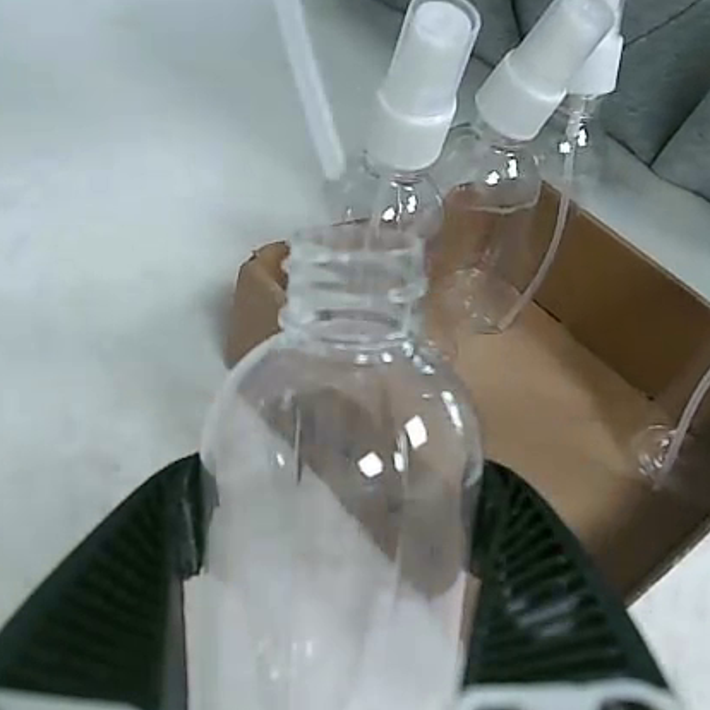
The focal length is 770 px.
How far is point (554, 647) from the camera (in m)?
0.09
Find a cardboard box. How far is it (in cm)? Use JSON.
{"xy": [566, 386], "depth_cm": 32.5}
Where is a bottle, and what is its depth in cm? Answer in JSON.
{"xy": [342, 451], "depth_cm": 12.2}
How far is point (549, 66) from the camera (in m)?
0.22
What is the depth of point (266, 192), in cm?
37.9
